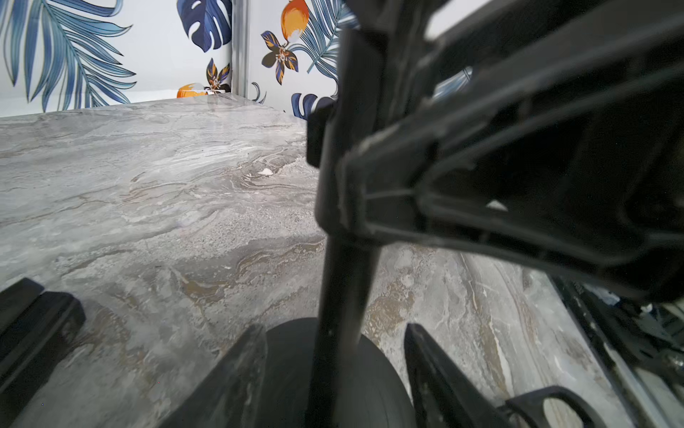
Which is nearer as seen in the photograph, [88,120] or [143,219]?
[143,219]

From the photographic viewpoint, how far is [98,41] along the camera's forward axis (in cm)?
38.5

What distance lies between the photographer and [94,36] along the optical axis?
0.378 meters

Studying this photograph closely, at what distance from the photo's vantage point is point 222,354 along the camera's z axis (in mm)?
151

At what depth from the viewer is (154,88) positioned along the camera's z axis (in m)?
0.495

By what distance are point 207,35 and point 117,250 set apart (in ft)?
1.869

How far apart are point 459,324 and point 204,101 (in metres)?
0.597

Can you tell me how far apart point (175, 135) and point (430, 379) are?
1.432 feet

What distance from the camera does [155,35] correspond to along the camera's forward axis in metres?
0.462

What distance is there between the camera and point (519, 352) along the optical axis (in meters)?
0.208

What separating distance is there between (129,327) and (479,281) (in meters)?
0.315

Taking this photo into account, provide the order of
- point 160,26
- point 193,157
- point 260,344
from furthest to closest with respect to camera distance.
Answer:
point 160,26, point 193,157, point 260,344

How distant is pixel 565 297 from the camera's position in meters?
0.285

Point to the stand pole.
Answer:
(344, 289)

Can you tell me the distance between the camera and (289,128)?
51.8 centimetres

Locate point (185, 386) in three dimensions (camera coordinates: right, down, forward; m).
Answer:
(-0.085, 0.096, 0.134)

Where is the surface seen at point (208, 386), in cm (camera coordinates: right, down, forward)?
(-3.5, 4.6, 6.4)

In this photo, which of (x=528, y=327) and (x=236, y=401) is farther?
(x=528, y=327)
